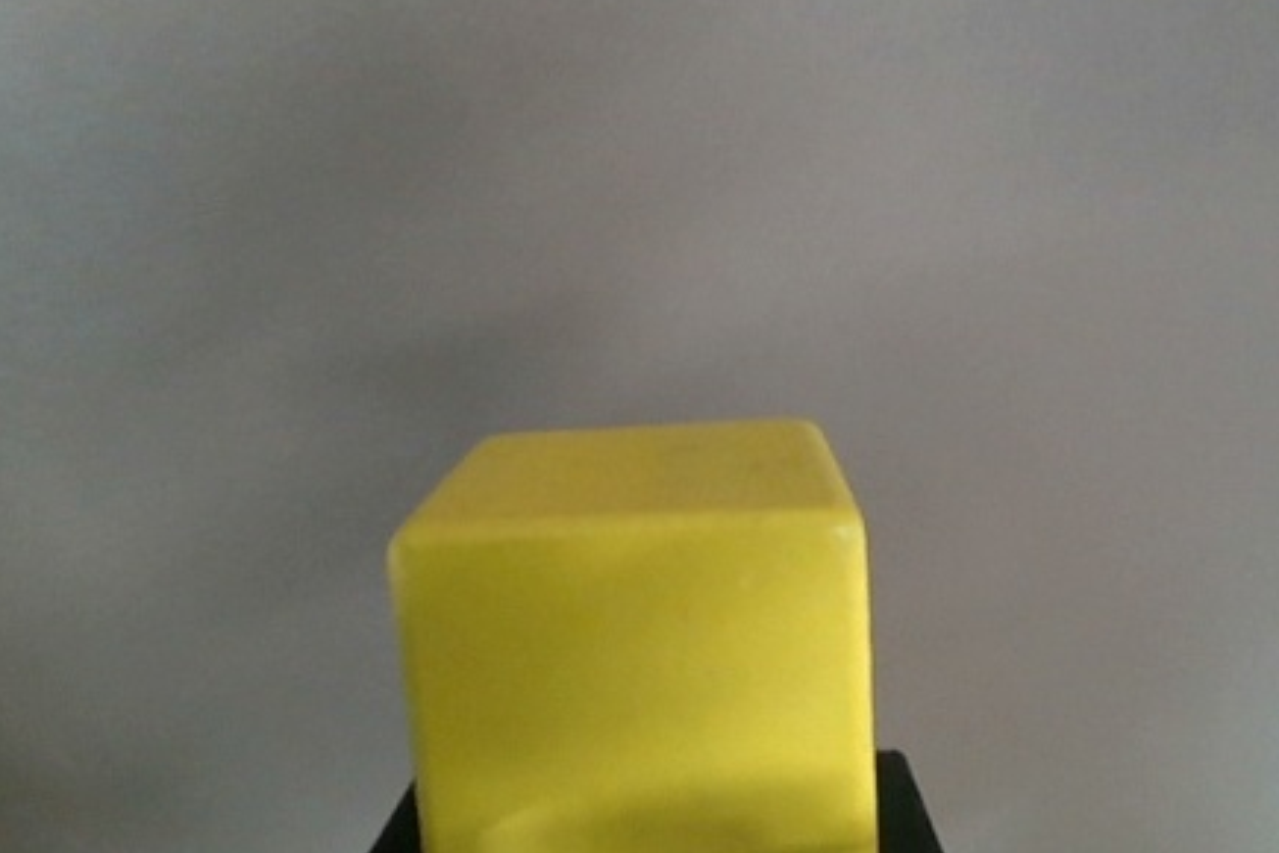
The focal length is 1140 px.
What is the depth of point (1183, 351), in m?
0.330
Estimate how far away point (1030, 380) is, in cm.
33.0
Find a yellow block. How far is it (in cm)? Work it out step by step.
Pixel: (633, 604)
Edges: (409, 699), (870, 673)
Size in pixels = sqrt((870 - 409)^2 + (699 - 673)^2) = 462 px
Real size ≈ 4.7 cm
Depth = focal length * real size / size in pixels = 1140 * 4.7 / 462 = 11.6 cm
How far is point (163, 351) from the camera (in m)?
0.303
